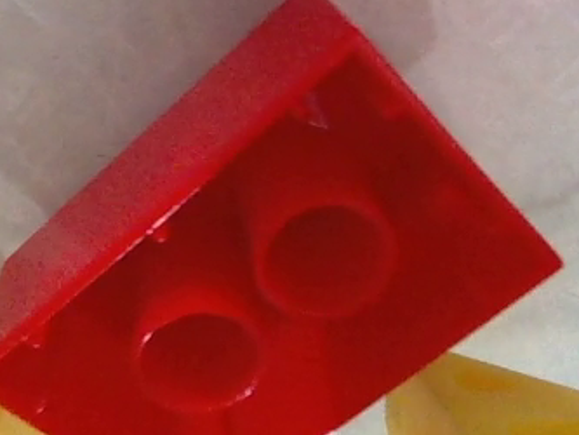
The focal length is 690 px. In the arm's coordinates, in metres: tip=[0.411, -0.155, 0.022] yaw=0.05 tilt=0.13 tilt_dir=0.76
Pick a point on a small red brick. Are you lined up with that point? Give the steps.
Small red brick: at (265, 314)
Where the gripper would land: (225, 382)
Gap right in the picture ≈ 0.002 m
Gap up in the picture ≈ 0.025 m
Picture right, in the arm's axes = (cos(yaw), sin(yaw)) = (cos(0.05), sin(0.05)) = (0.999, 0.050)
Picture up, in the arm's axes = (-sin(yaw), cos(yaw)) = (-0.050, 0.999)
Move = gap right × picture right + gap up × picture up = 0.002 × (0.999, 0.050) + 0.025 × (-0.050, 0.999) = (0.001, 0.025) m
Goal = tip + move = (0.411, -0.155) + (0.001, 0.025) = (0.412, -0.130) m
Length of the move = √(0.001² + 0.025²) = 0.025 m
Lined up (within 0.02 m)? 0.025 ≥ 0.02, so no
